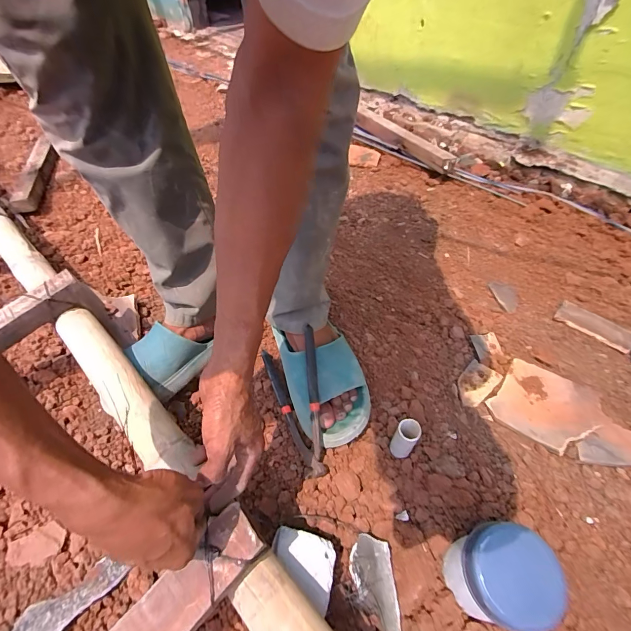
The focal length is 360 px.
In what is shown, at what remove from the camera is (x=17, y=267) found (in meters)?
0.64

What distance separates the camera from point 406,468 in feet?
1.79

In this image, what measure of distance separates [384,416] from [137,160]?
0.52 metres

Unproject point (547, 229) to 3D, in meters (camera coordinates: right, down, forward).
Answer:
(0.585, -0.217, 0.904)

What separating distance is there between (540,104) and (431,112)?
347 millimetres

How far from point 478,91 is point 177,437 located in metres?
1.28

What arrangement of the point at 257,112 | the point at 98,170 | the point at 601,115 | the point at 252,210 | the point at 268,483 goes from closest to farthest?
the point at 257,112 < the point at 252,210 < the point at 98,170 < the point at 268,483 < the point at 601,115

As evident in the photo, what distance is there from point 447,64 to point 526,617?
1.35 meters

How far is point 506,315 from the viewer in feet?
2.42

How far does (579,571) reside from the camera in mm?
468

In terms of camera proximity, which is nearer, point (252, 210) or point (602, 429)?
point (252, 210)

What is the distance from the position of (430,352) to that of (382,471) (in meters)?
0.25

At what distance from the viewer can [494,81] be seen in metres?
1.07

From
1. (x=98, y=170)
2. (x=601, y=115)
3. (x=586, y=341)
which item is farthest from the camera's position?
(x=601, y=115)

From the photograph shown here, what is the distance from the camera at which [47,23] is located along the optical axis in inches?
13.12

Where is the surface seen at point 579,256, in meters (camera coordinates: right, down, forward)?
(0.622, -0.140, 0.845)

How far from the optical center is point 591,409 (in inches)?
23.61

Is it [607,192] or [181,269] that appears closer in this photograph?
[181,269]

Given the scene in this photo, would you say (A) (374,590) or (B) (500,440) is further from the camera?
(B) (500,440)

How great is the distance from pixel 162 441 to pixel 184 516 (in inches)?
7.03

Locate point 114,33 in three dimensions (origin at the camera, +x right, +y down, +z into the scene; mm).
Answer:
(-217, -304, 386)

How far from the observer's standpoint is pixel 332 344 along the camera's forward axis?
0.59 metres

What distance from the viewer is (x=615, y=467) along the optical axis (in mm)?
548
